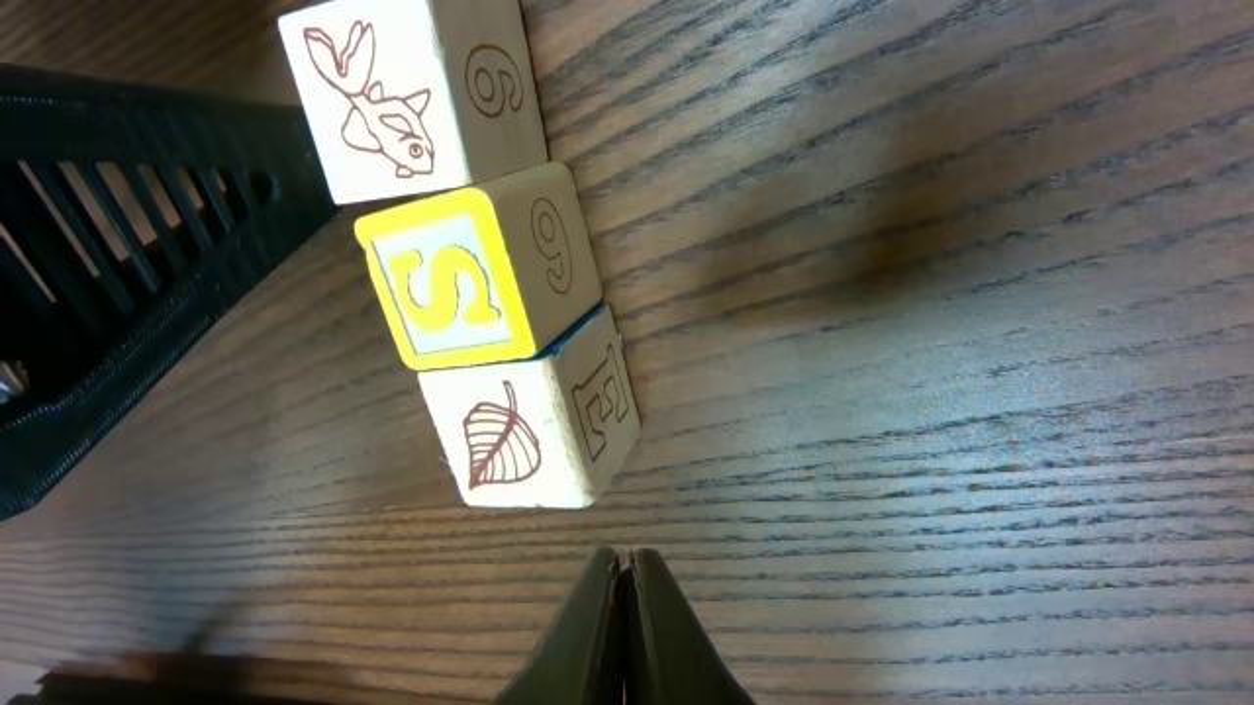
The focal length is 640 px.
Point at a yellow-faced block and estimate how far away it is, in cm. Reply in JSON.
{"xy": [484, 281], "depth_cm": 10.7}
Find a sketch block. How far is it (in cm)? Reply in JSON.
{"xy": [412, 67], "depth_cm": 9.8}
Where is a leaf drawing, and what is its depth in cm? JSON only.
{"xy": [502, 441], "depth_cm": 11.9}
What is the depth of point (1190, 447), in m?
0.108
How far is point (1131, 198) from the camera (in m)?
0.097
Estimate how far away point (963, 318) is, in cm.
11.3
